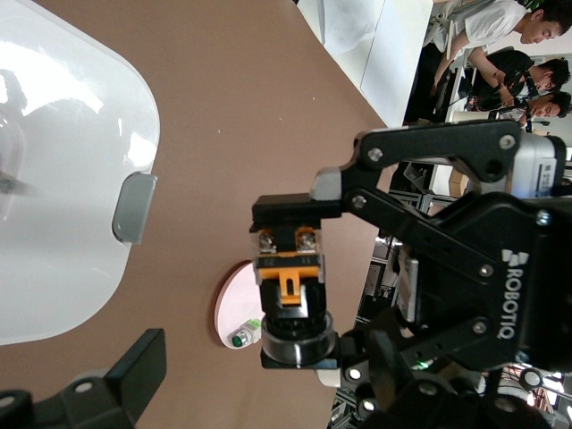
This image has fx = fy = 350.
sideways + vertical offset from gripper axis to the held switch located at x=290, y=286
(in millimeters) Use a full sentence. To line the gripper up with the held switch located at x=290, y=286 in its own frame, it should move 11 millimeters right and 27 millimeters up.
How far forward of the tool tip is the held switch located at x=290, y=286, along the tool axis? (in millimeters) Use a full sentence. Measured along the approach axis, the fingertips are short of the held switch located at x=290, y=286 by 12 millimeters.
